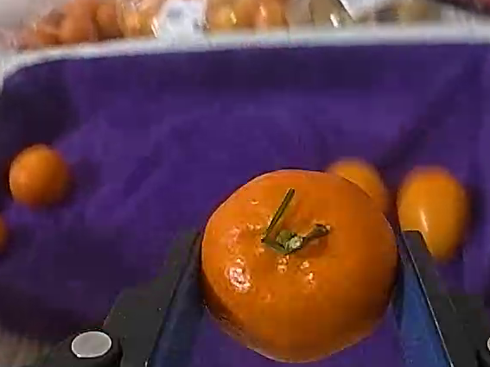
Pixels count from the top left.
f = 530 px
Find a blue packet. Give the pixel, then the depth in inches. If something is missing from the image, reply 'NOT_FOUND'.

NOT_FOUND

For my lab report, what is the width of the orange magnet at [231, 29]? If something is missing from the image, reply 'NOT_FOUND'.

NOT_FOUND

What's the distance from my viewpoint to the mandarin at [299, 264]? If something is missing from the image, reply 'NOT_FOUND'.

Approx. 3.9 inches

